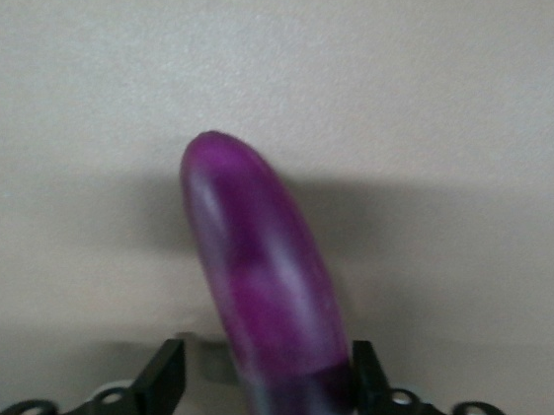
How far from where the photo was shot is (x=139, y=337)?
0.509ft

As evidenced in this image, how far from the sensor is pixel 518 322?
0.155 m

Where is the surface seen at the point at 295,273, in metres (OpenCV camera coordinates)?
(0.006, 0.021, 0.122)

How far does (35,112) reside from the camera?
141mm

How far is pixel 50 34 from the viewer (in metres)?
0.137

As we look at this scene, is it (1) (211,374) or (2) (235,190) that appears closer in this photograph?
(2) (235,190)

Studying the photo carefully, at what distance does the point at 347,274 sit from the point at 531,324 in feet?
0.272

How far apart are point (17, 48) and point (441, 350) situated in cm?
19.8

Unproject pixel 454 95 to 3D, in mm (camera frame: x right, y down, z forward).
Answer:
(68, -43, 143)

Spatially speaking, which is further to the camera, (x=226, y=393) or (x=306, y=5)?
(x=226, y=393)

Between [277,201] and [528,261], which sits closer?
[277,201]

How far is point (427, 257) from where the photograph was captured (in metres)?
0.151

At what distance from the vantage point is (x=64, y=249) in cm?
14.9

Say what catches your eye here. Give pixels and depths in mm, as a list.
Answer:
- eggplant (266, 297): 122 mm

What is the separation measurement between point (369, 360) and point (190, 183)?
88 mm

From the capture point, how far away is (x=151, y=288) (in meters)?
0.152

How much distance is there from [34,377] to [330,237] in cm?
13.2

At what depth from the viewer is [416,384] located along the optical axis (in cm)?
15.8
